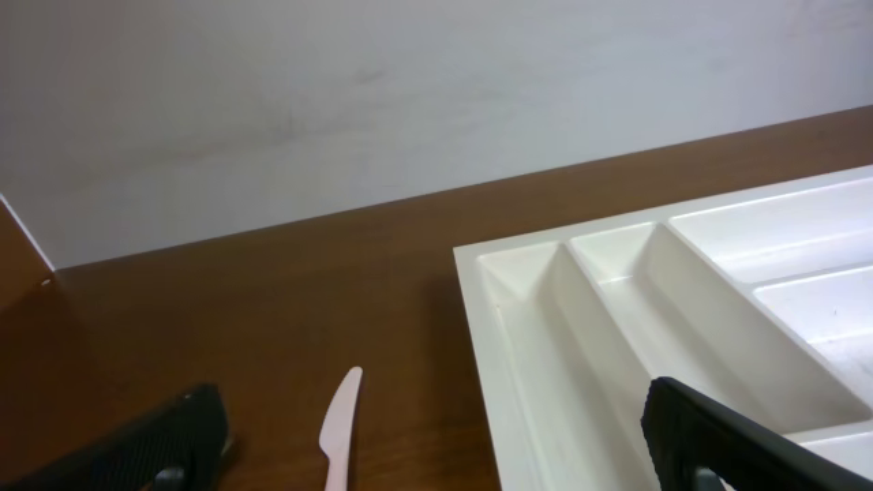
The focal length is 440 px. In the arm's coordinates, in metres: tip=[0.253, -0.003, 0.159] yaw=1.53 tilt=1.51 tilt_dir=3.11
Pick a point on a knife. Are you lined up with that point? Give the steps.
Knife: pixel (336, 423)
Where the gripper would land if lowered vertically: below the image
Error right in the image ≈ -0.102 m
Error up in the image ≈ 0.141 m
Image right, in the arm's axes = (cos(yaw), sin(yaw)) = (cos(1.53), sin(1.53)) = (0.041, 0.999)
Image up, in the arm's axes = (-sin(yaw), cos(yaw)) = (-0.999, 0.041)
Move = error right · image right + error up · image up = -0.102 · (0.041, 0.999) + 0.141 · (-0.999, 0.041) = (-0.145, -0.096) m
New position = tip + move = (0.253, -0.003) + (-0.145, -0.096) = (0.108, -0.099) m
Length of the move = √((-0.145)² + (-0.096)²) = 0.174 m
Lined up (within 0.02 m)? 0.174 ≥ 0.02, so no
